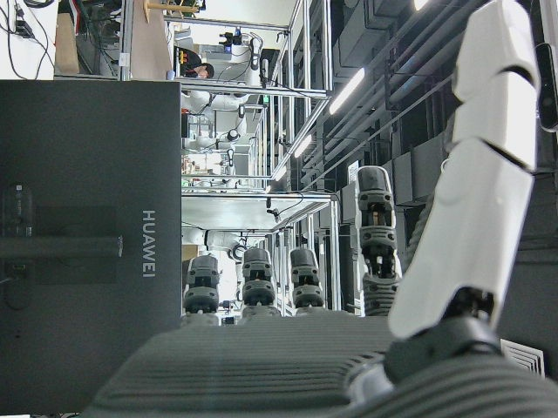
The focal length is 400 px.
Seen from the camera, of the spot at (159, 353) and the spot at (91, 103) the further one is the spot at (91, 103).
The range offset of the spot at (39, 162) beyond the spot at (534, 60) is 52.5 centimeters.
Taking depth into account, the spot at (91, 103) and the spot at (90, 95) are 1.3 centimeters apart.
From the lens, the spot at (350, 376) is about 7.4 centimeters away.
